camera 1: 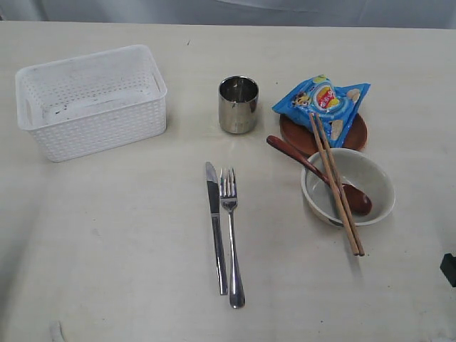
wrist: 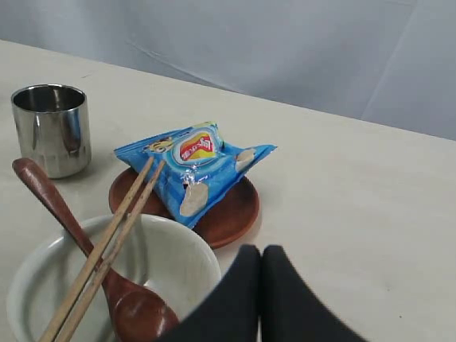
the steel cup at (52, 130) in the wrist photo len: 10 cm.
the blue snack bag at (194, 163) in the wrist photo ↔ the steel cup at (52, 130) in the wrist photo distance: 14 cm.
